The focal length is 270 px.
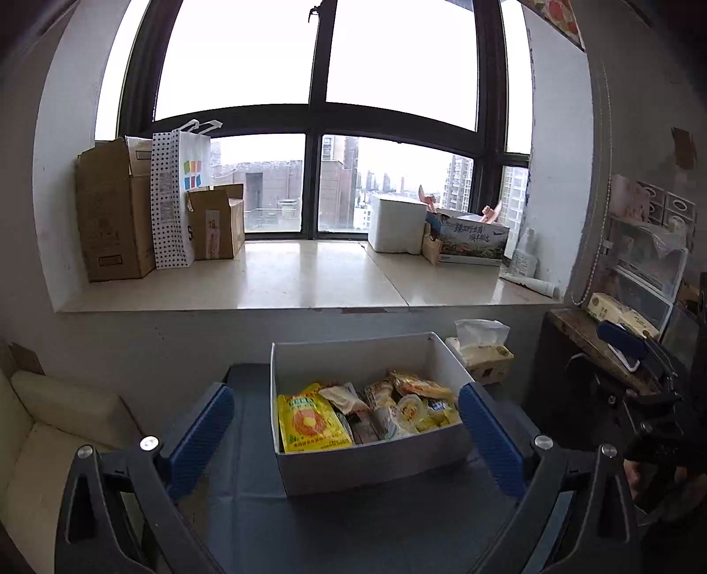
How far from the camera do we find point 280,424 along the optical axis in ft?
1.119

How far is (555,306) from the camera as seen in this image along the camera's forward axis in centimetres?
64.8

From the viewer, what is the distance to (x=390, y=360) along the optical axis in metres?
0.482

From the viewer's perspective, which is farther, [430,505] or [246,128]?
[246,128]

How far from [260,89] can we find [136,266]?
0.748m

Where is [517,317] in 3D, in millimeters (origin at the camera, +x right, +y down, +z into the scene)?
(454, 30, 631)

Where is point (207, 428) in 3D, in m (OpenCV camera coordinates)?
(-0.052, 0.045, 0.084)

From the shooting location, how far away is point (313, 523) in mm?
265

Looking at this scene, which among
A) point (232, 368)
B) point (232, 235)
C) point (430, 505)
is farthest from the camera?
point (232, 235)

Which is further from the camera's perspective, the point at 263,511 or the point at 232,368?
the point at 232,368

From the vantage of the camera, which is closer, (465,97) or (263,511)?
(263,511)

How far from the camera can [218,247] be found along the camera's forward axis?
725 millimetres

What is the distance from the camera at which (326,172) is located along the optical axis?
92.3 centimetres

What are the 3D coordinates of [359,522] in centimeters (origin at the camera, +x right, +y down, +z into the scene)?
(1.4, 28.1, 27.2)

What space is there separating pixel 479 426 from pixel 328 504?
1.017 ft

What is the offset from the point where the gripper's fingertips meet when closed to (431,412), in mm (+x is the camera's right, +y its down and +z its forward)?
(121, 121, 233)

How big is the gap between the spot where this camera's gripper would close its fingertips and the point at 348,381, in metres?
0.362

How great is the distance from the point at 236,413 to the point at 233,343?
154 millimetres

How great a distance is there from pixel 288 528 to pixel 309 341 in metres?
0.362

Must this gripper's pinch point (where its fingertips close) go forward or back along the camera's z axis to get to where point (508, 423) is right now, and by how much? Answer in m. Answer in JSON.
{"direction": "back", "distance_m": 0.053}

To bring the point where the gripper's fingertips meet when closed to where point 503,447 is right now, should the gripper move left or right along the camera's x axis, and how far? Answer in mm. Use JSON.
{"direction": "right", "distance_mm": 52}

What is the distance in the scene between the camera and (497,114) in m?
0.800

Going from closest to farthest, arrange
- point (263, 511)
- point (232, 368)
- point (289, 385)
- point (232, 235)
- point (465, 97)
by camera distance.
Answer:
1. point (263, 511)
2. point (289, 385)
3. point (232, 368)
4. point (232, 235)
5. point (465, 97)

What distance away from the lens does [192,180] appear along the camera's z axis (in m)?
0.675

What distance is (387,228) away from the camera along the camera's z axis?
0.849m

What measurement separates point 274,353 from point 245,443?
0.156 m

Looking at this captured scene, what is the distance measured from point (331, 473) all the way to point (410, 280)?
0.516 metres
